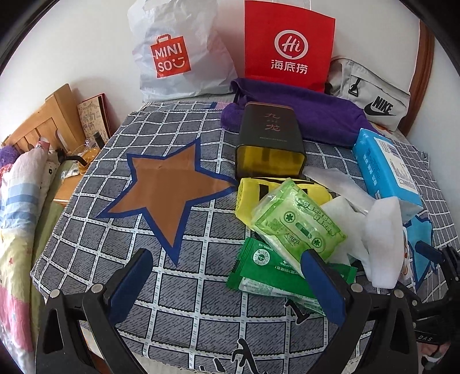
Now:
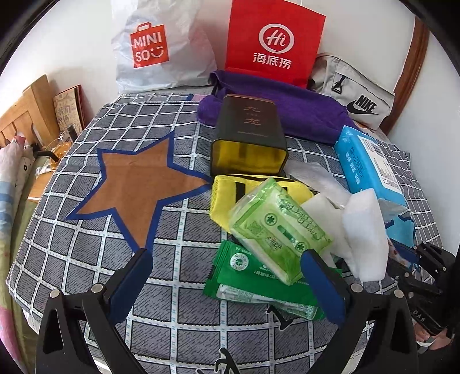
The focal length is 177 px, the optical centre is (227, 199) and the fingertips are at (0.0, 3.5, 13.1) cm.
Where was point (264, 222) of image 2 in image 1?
[283, 220]
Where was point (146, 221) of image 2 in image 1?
[175, 220]
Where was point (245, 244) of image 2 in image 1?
[267, 241]
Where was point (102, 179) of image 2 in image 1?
[132, 182]
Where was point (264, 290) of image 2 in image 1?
[284, 284]
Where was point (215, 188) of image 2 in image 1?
[241, 189]
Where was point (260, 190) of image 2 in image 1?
[279, 190]
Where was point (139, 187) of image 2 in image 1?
[168, 189]
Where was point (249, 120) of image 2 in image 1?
[270, 126]
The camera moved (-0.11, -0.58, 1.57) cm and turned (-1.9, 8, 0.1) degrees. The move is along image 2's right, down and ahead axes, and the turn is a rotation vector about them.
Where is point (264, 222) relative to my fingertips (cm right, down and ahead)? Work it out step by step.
Same point in image 1: (283, 220)
Lens distortion: small
Without the rotation = (283, 220) rotated by (1.9, -8, -0.1) degrees = (257, 213)
Disparity in y = 213 - 222 = -9 px, too small to triangulate
Depth ≈ 12.9 cm
Right of the camera = (x - centre x) · depth / focal length = (264 - 227) · 12.9 / 177 = 2.7 cm
Down from the camera = (y - centre y) · depth / focal length = (222 - 199) · 12.9 / 177 = 1.7 cm
Offset = (right, down, depth) - fingertips = (2.7, 1.7, 12.9) - (0.0, 3.5, 13.1) = (2.7, -1.8, -0.2) cm
Is that point where the fingertips would close? maybe
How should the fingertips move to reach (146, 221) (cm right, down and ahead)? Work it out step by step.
Same point in image 1: (175, 220)
Lens distortion: small
Without the rotation = (175, 220) rotated by (1.9, -8, -0.1) degrees = (147, 215)
Disparity in y = 215 - 221 = -6 px, too small to triangulate
Depth ≈ 16.9 cm
Right of the camera ≈ -8.4 cm
Down from the camera ≈ 2.3 cm
Offset = (right, down, depth) - fingertips = (-8.4, 2.3, 16.9) - (0.0, 3.5, 13.1) = (-8.4, -1.2, 3.8) cm
Is that point where the fingertips would close? no
